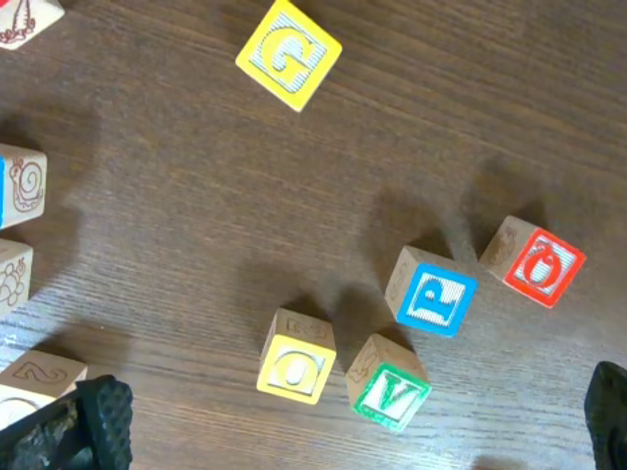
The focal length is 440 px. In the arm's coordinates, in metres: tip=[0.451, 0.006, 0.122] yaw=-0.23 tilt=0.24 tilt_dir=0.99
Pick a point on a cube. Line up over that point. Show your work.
Cube: pixel (288, 54)
Going straight down, the gripper lands at: (320, 251)
Gap right in the image ≈ -0.014 m
Gap up in the image ≈ 0.087 m
Image right, in the arm's axes = (cos(yaw), sin(yaw)) = (cos(-0.23), sin(-0.23)) = (0.974, -0.228)
Image up, in the arm's axes = (-sin(yaw), cos(yaw)) = (0.228, 0.974)
Move = gap right · image right + gap up · image up = -0.014 · (0.974, -0.228) + 0.087 · (0.228, 0.974) = (0.006, 0.088) m
New position = tip + move = (0.451, 0.006) + (0.006, 0.088) = (0.457, 0.094) m
Length of the move = √(0.006² + 0.088²) = 0.088 m
Lined up to begin with (within 0.02 m)? 0.088 ≥ 0.02, so no
